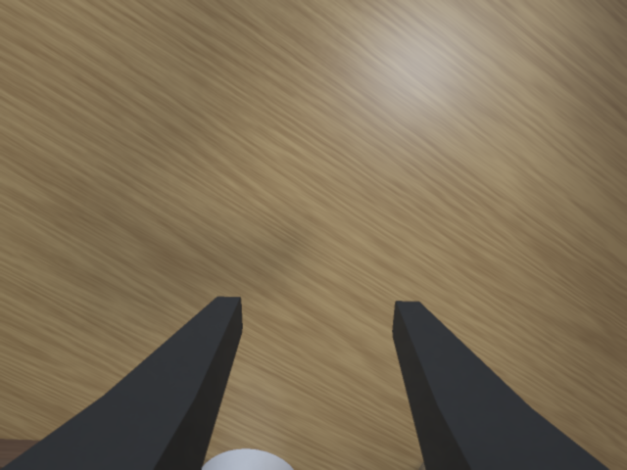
d(pixel (361, 301), pixel (126, 348)) (inches): 6.6
more remote of pixel (361, 449) and pixel (96, 146): pixel (361, 449)
pixel (354, 11) to pixel (174, 232) straight line (inches): 6.6
Euclidean distance pixel (361, 449) to pixel (96, 146) (inches): 11.3
depth of pixel (354, 11) (inches): 8.5
pixel (490, 219) depth (inches): 10.0
distance from camera to pixel (174, 232) (inches): 10.1
